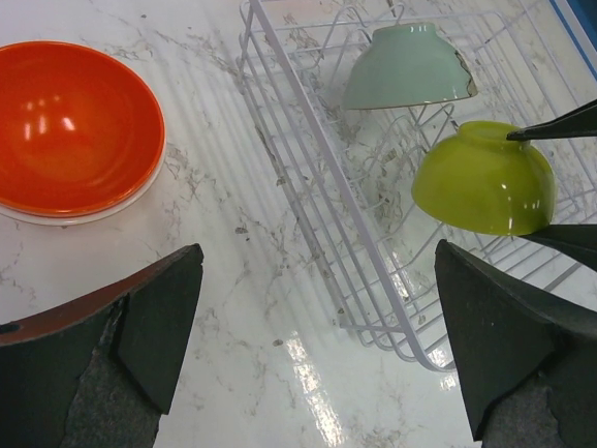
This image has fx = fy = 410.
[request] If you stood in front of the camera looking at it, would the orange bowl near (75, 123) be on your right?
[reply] Yes.
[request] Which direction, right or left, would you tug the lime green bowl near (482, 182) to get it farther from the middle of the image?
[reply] Right.
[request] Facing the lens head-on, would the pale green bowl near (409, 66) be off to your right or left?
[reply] Left.
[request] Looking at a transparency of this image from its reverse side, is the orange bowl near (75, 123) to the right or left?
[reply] Right.
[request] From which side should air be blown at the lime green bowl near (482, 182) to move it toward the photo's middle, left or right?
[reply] Right.
